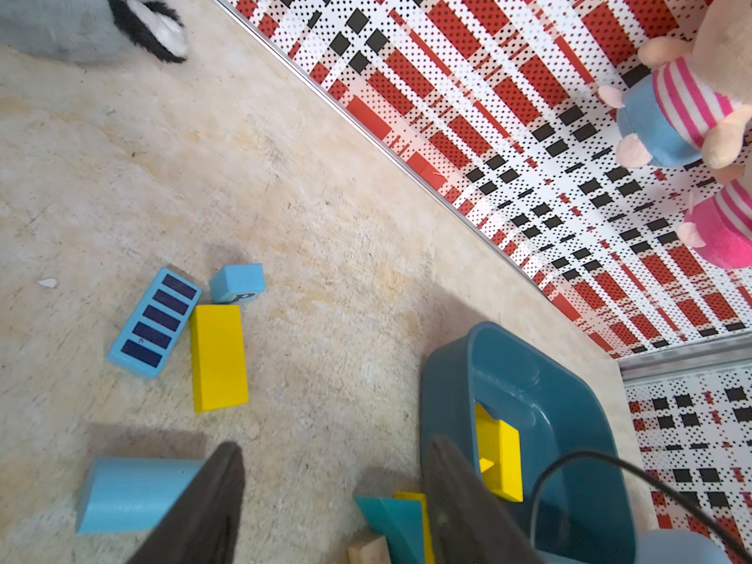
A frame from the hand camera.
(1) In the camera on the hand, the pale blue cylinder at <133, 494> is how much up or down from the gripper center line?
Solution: 0.087 meters down
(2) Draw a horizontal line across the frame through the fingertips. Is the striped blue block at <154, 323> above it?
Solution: yes
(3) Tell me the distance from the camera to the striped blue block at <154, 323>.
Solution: 0.221 meters
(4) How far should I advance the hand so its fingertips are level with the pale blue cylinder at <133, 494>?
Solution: 0.044 meters
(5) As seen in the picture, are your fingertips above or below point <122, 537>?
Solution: above
